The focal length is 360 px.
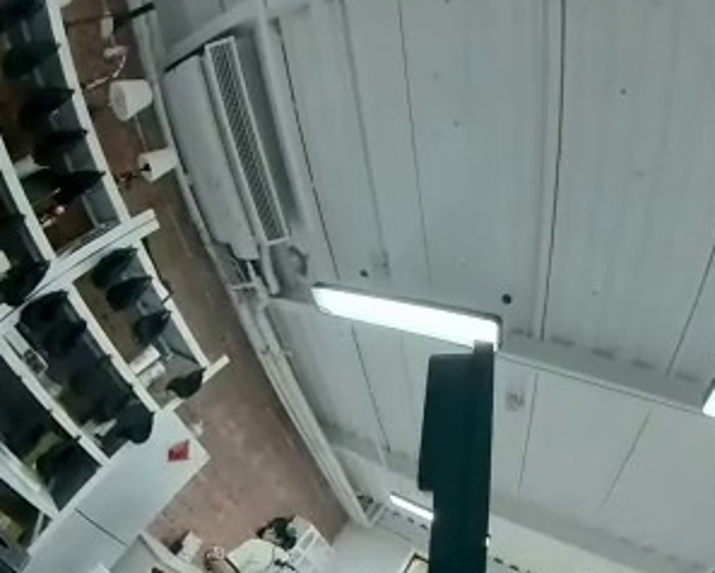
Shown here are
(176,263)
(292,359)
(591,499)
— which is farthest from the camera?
(292,359)

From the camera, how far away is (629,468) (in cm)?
183.4

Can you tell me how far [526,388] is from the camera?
7.192ft

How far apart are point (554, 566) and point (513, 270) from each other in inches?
146.65

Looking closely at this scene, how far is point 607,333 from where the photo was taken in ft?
5.428

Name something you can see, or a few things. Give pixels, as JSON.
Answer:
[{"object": "handset", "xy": [458, 499]}]

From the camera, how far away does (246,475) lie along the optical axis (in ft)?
11.868

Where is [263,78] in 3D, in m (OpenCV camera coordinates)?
(-0.650, -1.384, 2.445)

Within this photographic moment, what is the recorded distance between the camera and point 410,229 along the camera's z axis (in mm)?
2278

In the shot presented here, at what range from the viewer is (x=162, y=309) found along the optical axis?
2.229 meters

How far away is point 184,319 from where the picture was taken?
308.4 cm

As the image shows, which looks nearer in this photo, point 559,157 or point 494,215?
point 559,157

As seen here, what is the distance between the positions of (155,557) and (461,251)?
3170 millimetres

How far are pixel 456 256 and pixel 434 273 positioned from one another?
8.49 inches

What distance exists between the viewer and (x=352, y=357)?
3.366 meters

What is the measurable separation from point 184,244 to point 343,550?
14.802ft

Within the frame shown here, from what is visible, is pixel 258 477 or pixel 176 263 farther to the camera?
pixel 258 477

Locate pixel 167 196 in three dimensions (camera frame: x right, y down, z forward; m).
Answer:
(-1.477, -0.741, 2.899)
